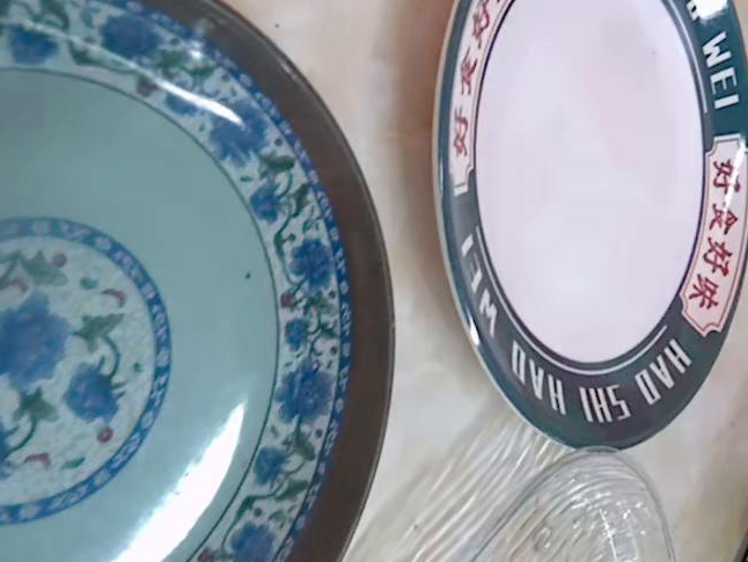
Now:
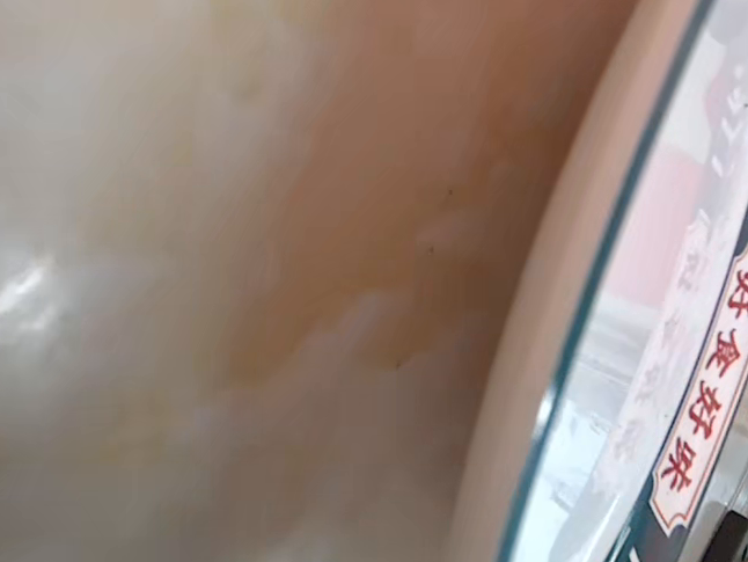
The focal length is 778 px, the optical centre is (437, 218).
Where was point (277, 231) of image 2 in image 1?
[436, 65]
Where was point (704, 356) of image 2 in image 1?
[705, 219]
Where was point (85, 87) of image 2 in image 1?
[376, 0]
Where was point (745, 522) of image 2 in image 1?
out of view
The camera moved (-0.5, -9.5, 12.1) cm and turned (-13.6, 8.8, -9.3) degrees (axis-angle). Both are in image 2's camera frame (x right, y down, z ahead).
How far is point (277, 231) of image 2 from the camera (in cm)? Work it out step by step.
In image 1: (436, 65)
Lens distortion: small, but non-square pixels can throw off triangulation
Depth by eye: about 8.3 cm
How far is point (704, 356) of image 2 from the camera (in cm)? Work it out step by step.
In image 1: (705, 219)
Lens distortion: small, but non-square pixels can throw off triangulation
Depth by eye: about 19.5 cm
